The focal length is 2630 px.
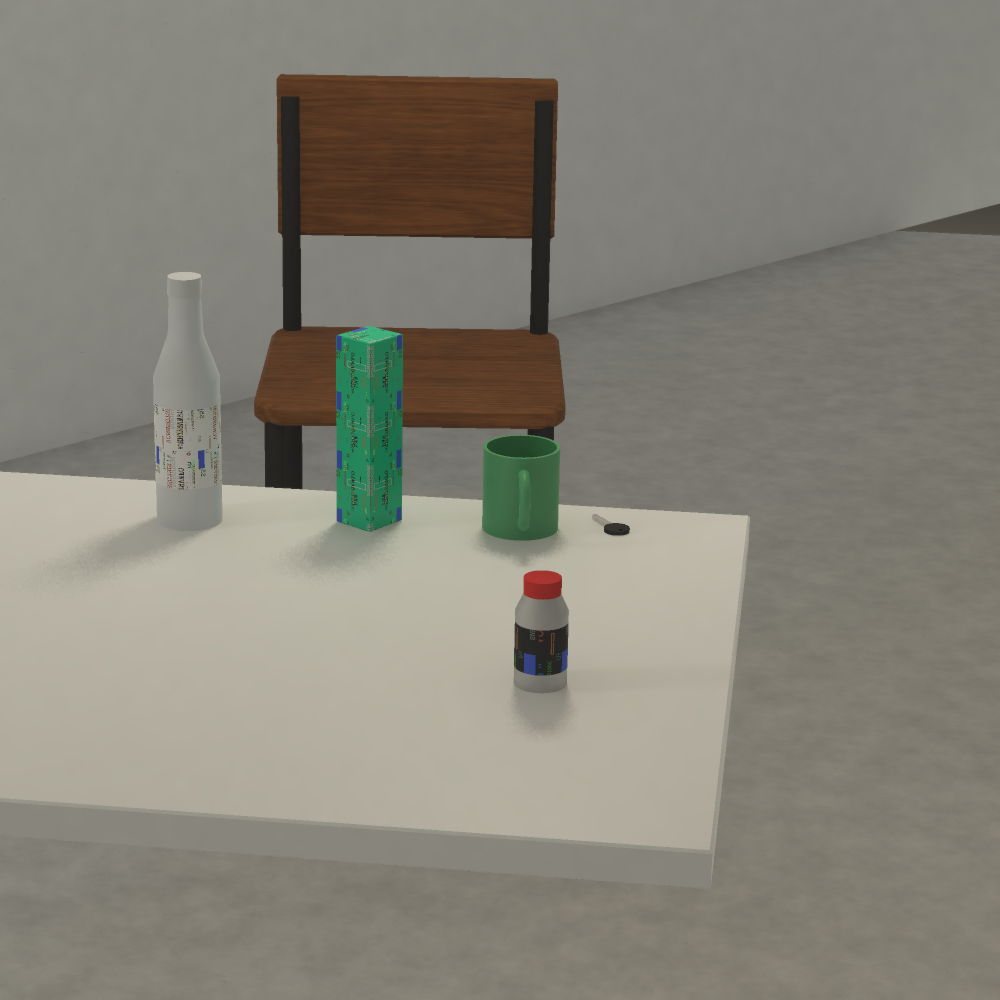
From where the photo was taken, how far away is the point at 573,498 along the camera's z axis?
185.55 inches

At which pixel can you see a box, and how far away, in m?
[369, 427], 2.361 m

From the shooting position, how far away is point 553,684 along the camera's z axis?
6.747ft

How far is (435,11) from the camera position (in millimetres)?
5358

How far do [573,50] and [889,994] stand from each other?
3.048m

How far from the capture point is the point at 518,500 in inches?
93.24

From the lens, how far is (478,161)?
3959mm

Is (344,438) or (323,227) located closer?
(344,438)

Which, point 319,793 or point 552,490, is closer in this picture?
point 319,793

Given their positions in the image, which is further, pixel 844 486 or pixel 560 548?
pixel 844 486

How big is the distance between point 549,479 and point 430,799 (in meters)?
0.558

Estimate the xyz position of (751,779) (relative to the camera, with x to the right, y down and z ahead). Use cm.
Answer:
(34.7, 38.5, 362.1)

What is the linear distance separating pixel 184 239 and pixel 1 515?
2.665m

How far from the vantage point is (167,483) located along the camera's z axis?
93.67 inches

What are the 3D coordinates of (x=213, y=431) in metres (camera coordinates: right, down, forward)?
(-0.259, -0.062, 2.372)

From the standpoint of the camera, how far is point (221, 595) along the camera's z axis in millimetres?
2241

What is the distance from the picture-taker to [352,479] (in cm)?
239.2

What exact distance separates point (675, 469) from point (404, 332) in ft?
3.233
